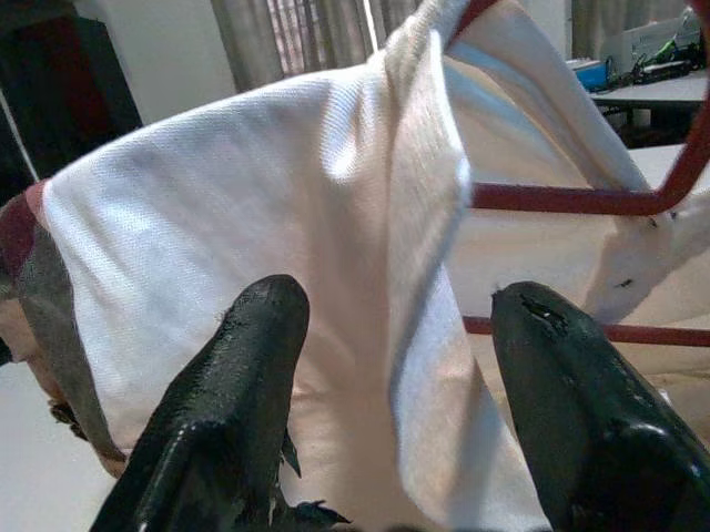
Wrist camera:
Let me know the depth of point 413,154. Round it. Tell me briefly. The camera is 0.08 meters from point 413,154.
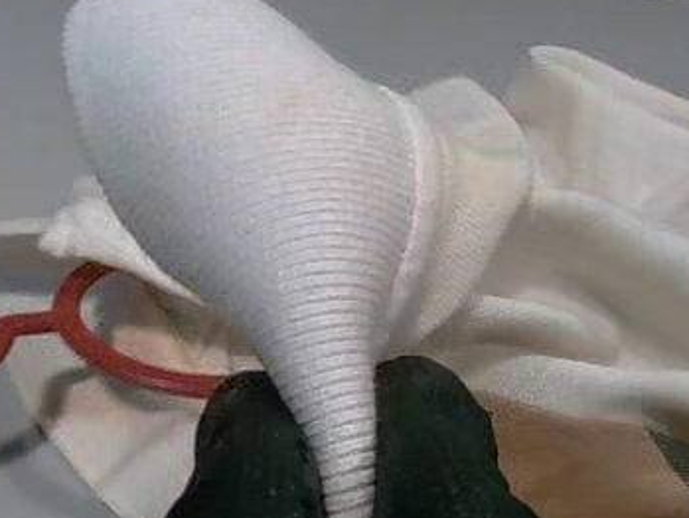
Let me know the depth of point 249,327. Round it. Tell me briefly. The camera is 0.08 meters from point 249,327.
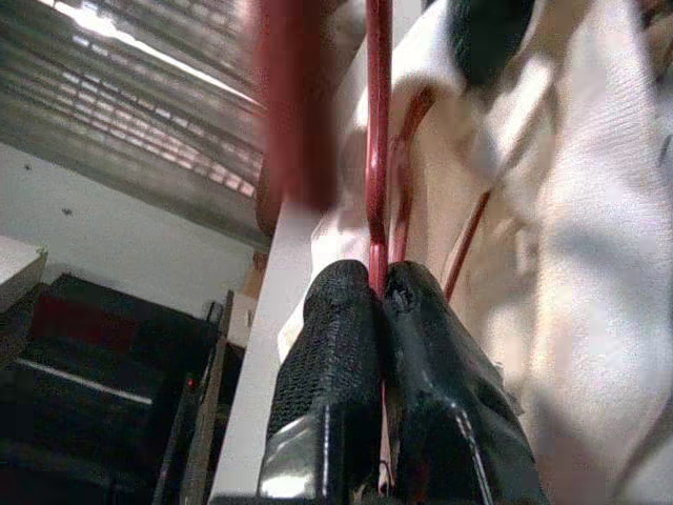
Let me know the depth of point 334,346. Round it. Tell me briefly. The camera is 0.06 meters from point 334,346.
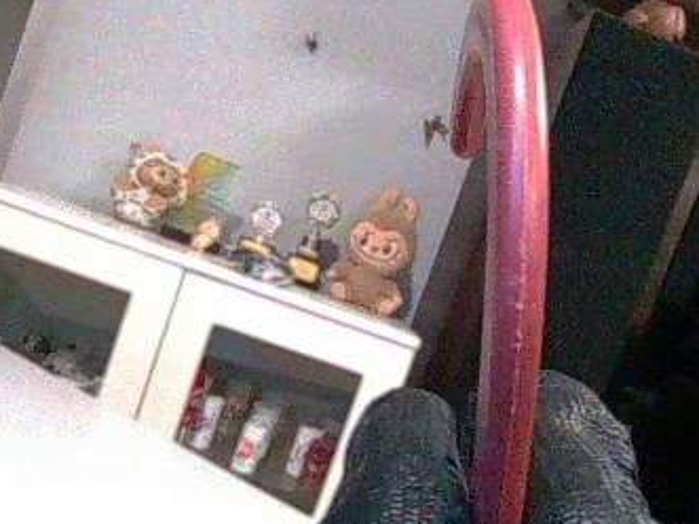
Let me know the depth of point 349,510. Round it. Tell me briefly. The camera is 0.07 meters from point 349,510.
